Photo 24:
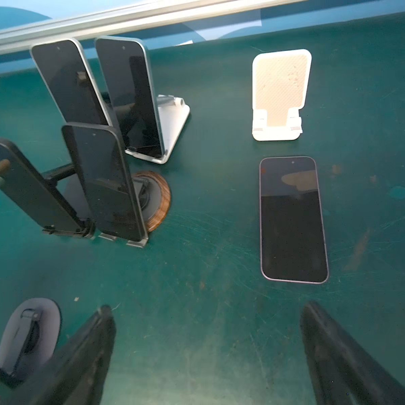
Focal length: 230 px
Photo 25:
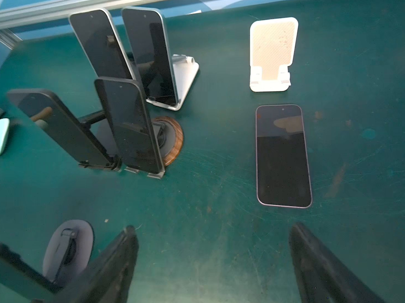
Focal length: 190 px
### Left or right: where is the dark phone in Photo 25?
left

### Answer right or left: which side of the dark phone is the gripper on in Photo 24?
right

